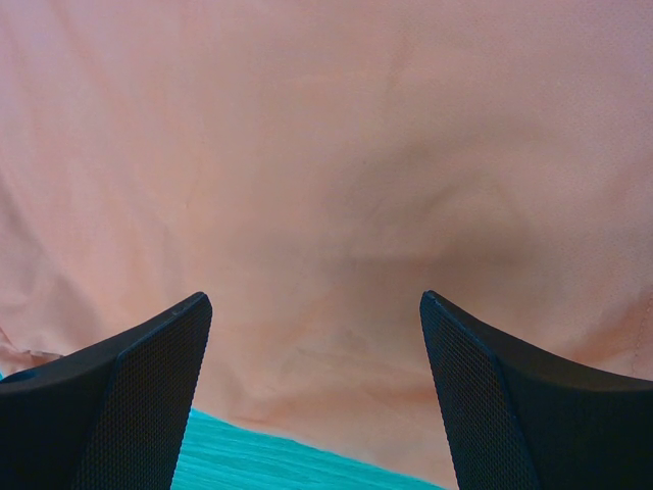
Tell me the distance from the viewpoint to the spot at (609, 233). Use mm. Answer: 158 millimetres
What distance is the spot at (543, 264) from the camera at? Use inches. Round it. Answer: 7 inches
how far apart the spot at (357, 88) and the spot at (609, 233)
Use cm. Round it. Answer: 12 centimetres
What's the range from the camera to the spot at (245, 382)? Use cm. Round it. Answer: 25 centimetres
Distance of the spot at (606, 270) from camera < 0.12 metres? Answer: no
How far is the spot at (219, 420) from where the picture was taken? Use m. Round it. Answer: 0.27 metres
